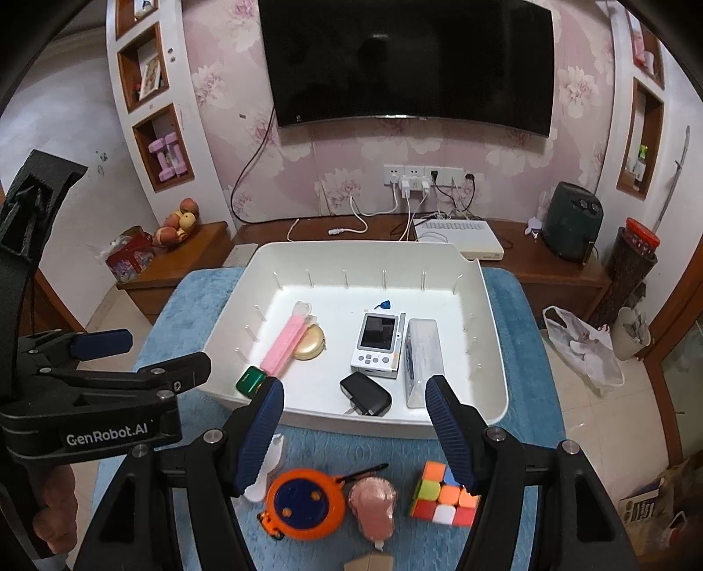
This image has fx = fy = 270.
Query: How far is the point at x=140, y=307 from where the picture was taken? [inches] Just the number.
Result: 39.3
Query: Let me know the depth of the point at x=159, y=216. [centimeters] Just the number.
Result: 106.4
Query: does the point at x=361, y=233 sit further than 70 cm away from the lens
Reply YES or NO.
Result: YES.
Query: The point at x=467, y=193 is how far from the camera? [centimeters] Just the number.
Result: 103.1
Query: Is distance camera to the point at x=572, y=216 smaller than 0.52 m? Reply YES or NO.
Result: NO.
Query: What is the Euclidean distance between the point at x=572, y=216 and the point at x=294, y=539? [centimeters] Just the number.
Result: 123.3
